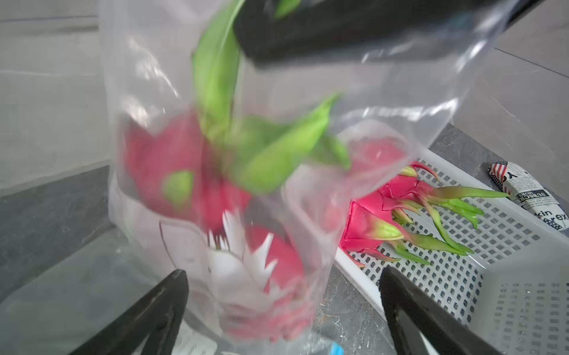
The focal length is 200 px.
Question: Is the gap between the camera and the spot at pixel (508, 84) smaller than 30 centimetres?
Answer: nope

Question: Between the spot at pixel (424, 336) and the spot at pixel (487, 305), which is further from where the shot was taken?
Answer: the spot at pixel (487, 305)

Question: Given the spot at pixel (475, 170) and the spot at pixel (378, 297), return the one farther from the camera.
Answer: the spot at pixel (475, 170)

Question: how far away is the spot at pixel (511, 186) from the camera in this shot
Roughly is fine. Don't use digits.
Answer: forty-five centimetres

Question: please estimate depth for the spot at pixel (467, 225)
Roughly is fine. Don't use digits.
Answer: thirty-four centimetres

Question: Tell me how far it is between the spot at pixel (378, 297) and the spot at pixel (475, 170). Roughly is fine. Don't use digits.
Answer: forty-nine centimetres

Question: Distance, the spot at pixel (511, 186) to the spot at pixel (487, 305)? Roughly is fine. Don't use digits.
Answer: thirty centimetres

